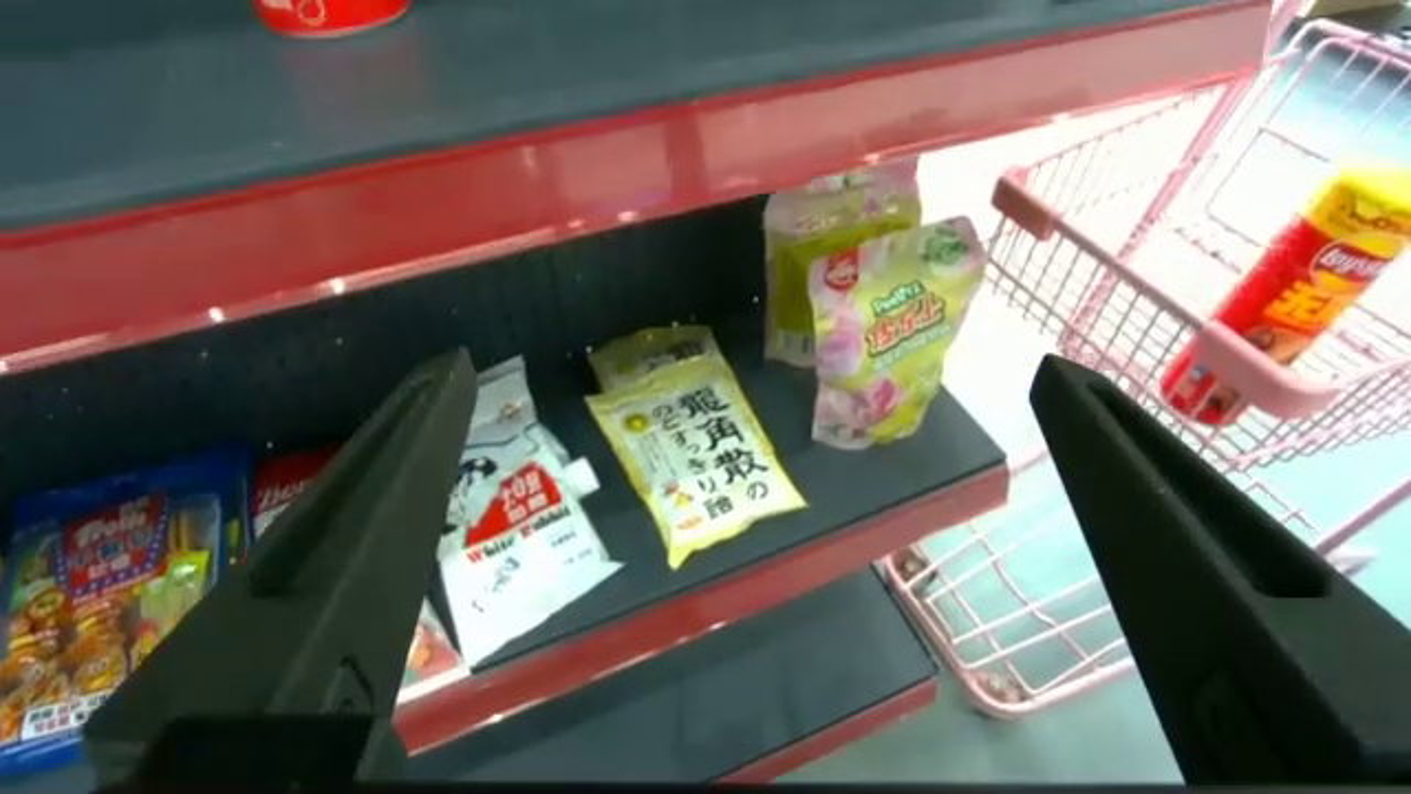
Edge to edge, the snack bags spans 130 mm.
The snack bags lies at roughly 656 mm from the camera.
